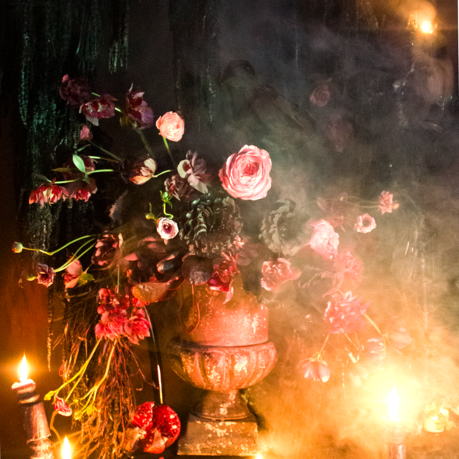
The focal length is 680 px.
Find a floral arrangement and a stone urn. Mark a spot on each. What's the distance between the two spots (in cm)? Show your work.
Floral arrangement: pixel (187, 256), depth ≈ 112.9 cm
Stone urn: pixel (221, 368), depth ≈ 115.6 cm
Gap in the image plane ≈ 19.9 cm
Depth gap = 115.6 − 112.9 = 2.7 cm
Straight-line distance = √(gap in the image plane² + depth gap²) = √(19.9² + 2.7²) = 20.1 cm
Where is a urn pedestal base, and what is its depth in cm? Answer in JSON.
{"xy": [219, 437], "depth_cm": 122.3}
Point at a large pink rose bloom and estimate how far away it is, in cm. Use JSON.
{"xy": [247, 174], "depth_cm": 110.2}
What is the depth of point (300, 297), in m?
1.18
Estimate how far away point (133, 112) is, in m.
1.21
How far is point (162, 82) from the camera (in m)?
1.40
